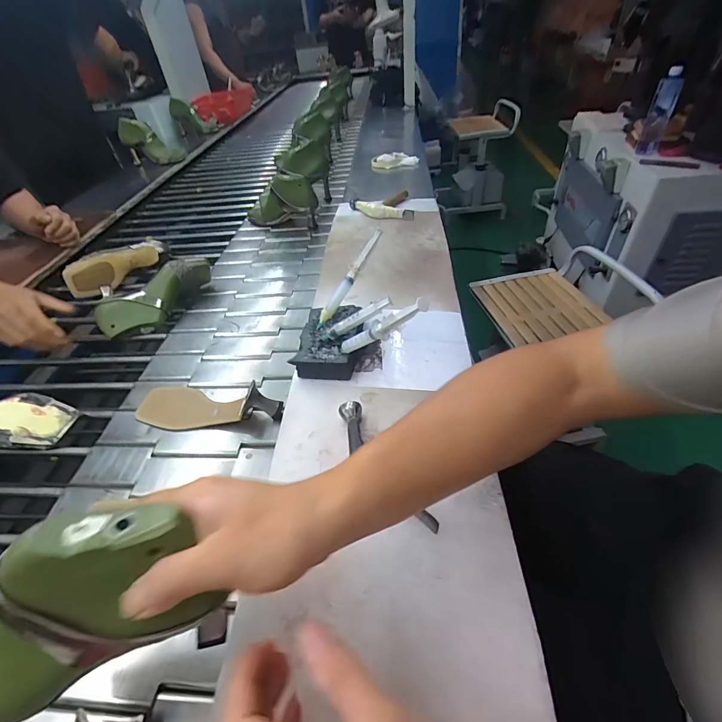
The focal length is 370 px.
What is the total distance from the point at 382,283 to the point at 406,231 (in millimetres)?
190

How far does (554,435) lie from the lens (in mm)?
331

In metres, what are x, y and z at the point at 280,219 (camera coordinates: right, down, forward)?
(-0.219, -0.385, 1.020)

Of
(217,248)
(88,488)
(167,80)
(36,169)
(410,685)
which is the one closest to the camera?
(410,685)

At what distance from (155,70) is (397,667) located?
266.3 cm

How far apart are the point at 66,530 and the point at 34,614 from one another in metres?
0.047

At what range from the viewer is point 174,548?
219mm

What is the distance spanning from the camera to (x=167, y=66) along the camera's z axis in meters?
1.966

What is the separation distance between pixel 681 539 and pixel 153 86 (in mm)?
2804

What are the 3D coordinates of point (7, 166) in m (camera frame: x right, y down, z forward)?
(-1.458, -0.802, 1.545)

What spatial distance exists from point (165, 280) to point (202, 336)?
15.2cm

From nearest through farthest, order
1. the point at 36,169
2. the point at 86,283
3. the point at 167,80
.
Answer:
the point at 86,283 → the point at 36,169 → the point at 167,80

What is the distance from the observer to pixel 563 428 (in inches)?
12.95

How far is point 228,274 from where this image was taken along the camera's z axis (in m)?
0.889

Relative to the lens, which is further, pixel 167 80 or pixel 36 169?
pixel 167 80

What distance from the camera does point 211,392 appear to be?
1.964ft

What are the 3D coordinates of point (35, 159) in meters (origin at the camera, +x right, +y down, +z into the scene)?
(-1.432, -0.888, 1.649)

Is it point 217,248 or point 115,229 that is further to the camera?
point 115,229

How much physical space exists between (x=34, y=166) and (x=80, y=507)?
1931 mm

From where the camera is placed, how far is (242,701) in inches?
7.69

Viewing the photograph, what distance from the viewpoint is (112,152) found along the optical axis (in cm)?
177.1

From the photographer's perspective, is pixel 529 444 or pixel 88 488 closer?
pixel 529 444

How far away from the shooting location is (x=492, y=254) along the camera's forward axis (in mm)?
2110
